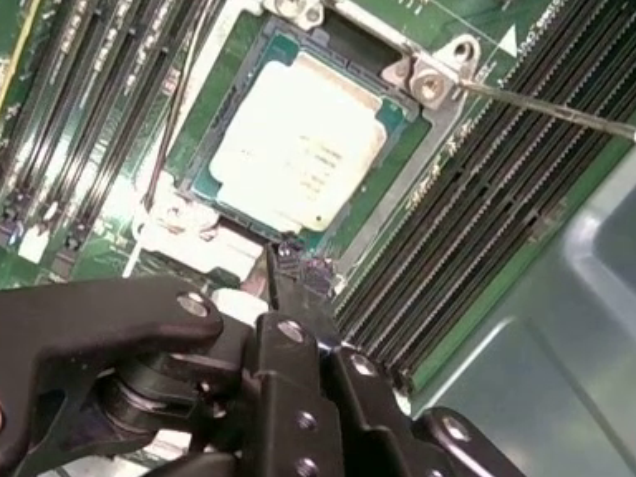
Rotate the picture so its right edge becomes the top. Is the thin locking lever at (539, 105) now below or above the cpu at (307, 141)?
Above.

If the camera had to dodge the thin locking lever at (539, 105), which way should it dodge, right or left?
Left.

